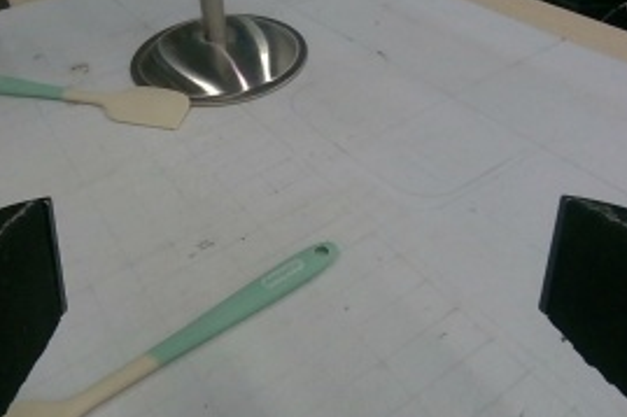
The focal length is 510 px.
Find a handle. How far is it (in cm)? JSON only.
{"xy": [299, 269], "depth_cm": 25.4}
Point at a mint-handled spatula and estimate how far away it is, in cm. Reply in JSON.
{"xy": [152, 108], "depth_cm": 37.6}
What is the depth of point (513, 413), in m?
0.201
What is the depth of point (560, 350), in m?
0.218
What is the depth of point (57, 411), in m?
0.212
